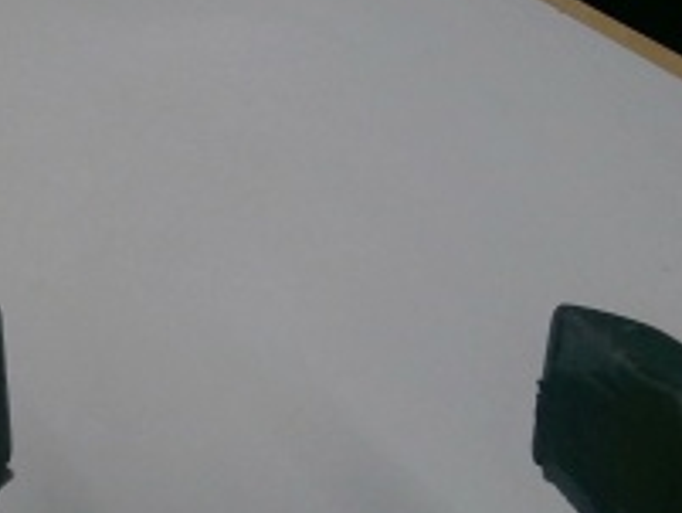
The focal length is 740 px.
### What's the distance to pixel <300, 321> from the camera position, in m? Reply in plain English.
The camera is separated from pixel <300, 321> by 0.203 meters.

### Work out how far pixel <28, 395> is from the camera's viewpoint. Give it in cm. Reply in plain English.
In this image, the depth of pixel <28, 395> is roughly 15.7 centimeters.

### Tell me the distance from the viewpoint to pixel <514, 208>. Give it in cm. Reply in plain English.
Looking through the camera, pixel <514, 208> is about 27.9 centimeters away.

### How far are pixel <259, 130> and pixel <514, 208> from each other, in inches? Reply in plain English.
The direct distance between pixel <259, 130> and pixel <514, 208> works out to 3.7 inches.

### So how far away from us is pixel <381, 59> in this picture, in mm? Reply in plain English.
From where the picture was taken, pixel <381, 59> is about 338 millimeters away.

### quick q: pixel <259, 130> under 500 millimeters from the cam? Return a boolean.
true

